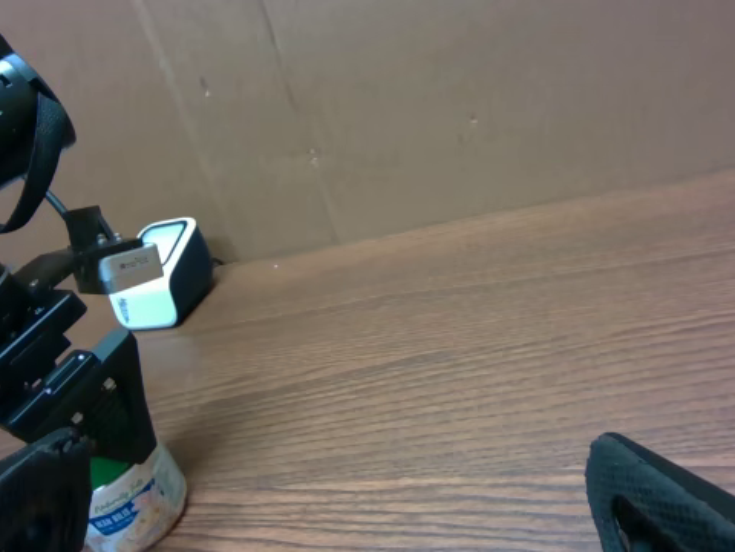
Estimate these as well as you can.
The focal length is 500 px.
which farther the cardboard wall at pixel (x=478, y=109) or the jar at pixel (x=133, y=491): the cardboard wall
lens-to-point (x=689, y=336) distance: 13.6 in
far object the scanner at pixel (x=192, y=279) vs point (x=262, y=393): the scanner at pixel (x=192, y=279)
which farther point (x=204, y=72) or point (x=561, y=325): point (x=204, y=72)
viewer distance to point (x=702, y=209): 19.3 in
point (x=241, y=132) camera distance: 23.6 in
